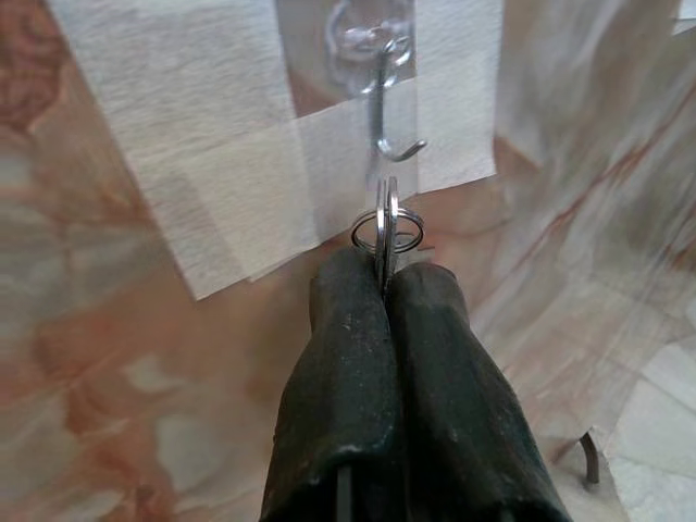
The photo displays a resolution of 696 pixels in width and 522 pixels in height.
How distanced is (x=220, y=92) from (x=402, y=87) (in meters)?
0.047

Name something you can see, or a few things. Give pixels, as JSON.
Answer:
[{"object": "metal key ring", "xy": [386, 231]}, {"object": "small clear hook", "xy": [382, 98]}]

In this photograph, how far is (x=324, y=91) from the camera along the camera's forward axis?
0.099 metres

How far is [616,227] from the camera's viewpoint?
274 mm

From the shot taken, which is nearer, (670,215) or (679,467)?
(670,215)

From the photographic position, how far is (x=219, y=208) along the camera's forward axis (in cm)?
9.7

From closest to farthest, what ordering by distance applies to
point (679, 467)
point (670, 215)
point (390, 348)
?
point (390, 348)
point (670, 215)
point (679, 467)

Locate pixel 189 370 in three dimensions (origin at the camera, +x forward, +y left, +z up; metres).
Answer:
(0.116, 0.042, -0.029)

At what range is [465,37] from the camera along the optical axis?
115 millimetres

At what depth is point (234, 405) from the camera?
0.435 feet

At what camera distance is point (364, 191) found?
120 millimetres

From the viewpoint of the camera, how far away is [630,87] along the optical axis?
190 mm

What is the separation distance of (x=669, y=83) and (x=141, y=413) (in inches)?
10.43

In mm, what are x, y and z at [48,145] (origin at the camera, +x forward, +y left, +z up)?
(72, 50, 19)

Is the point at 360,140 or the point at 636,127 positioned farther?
the point at 636,127

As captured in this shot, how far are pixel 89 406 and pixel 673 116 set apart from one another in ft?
0.983

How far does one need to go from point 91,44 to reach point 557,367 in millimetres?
377

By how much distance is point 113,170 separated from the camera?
81 millimetres
